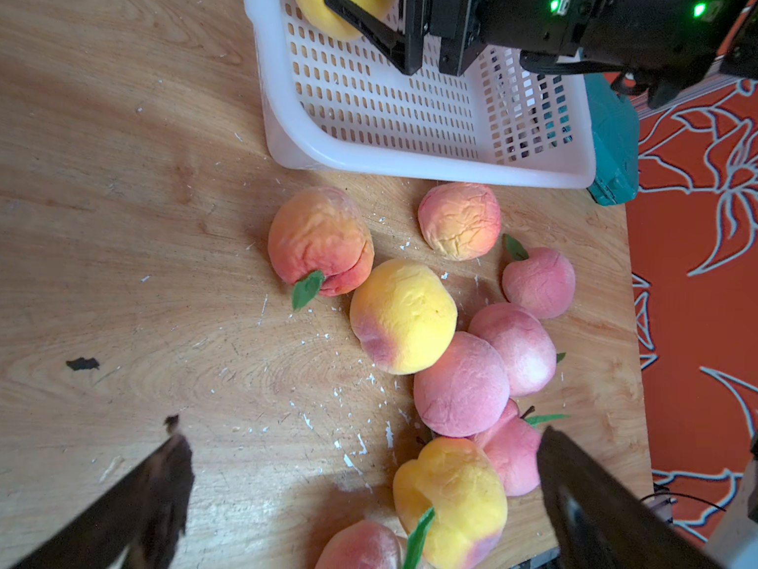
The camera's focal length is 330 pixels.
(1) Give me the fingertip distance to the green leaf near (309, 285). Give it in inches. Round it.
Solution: 5
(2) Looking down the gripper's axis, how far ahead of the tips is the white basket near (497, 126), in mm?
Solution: 367
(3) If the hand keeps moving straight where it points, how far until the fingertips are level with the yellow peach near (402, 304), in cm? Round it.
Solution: 13
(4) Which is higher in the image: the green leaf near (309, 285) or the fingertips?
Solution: the green leaf near (309, 285)
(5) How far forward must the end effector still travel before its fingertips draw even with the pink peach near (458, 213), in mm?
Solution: 211
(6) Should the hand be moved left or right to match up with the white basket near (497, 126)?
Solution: right
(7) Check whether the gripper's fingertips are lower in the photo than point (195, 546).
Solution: no
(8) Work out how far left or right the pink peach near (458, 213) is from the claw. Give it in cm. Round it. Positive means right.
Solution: 9
